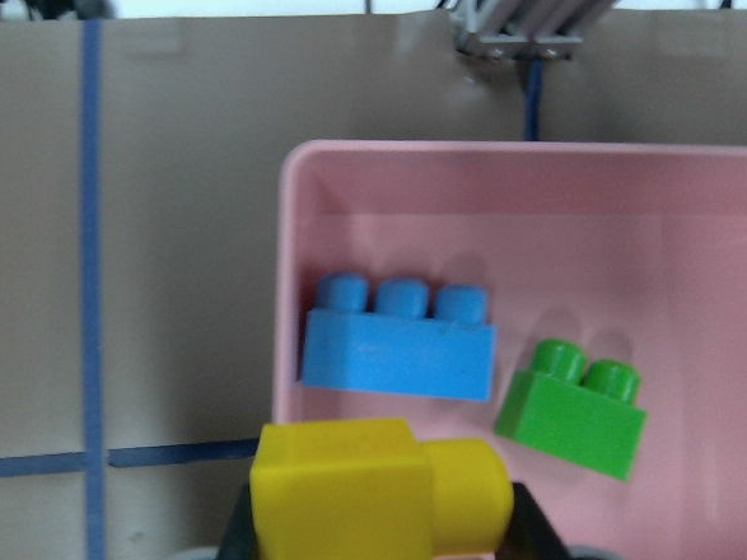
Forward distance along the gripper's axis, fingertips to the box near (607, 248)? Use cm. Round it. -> 19 centimeters
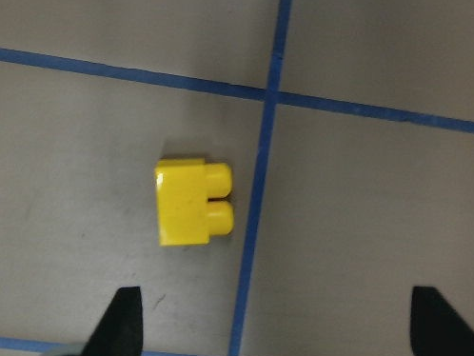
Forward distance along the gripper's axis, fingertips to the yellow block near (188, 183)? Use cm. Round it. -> 17 centimeters
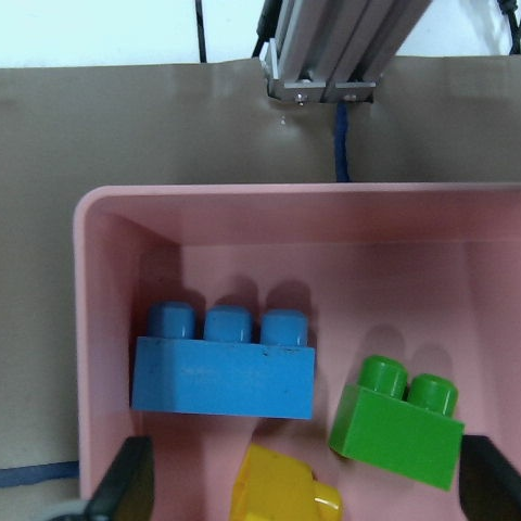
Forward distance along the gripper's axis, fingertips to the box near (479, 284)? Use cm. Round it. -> 17 centimeters
